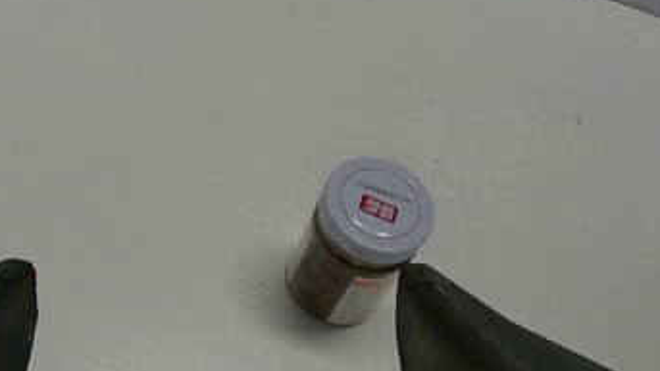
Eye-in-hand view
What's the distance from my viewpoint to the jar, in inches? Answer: 15.5 inches
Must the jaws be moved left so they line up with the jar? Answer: No
